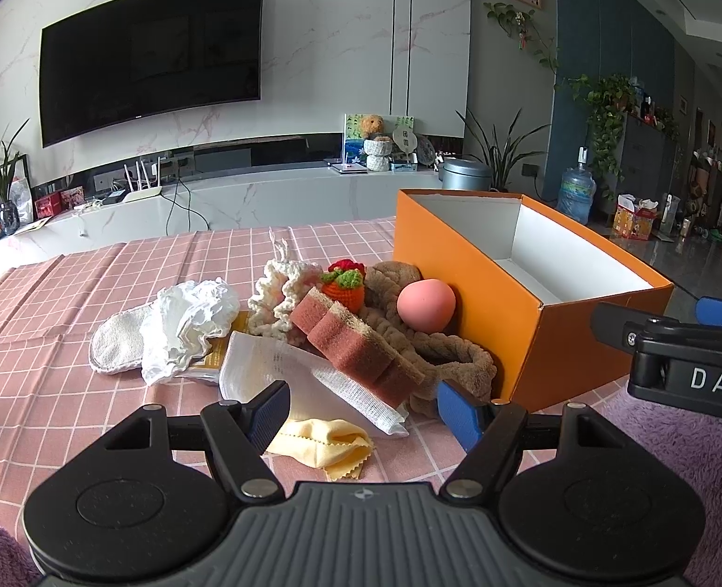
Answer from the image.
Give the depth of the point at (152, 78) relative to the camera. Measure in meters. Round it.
It's roughly 1.13 meters from the lens.
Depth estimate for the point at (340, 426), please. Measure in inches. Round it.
I'd say 9 inches.
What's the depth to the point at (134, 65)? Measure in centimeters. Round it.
It's 107 centimeters away.
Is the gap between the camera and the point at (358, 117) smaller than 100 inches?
Yes
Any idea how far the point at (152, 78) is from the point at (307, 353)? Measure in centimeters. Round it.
I'd say 162 centimeters.
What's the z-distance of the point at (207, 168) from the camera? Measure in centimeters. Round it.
Looks like 153 centimeters.
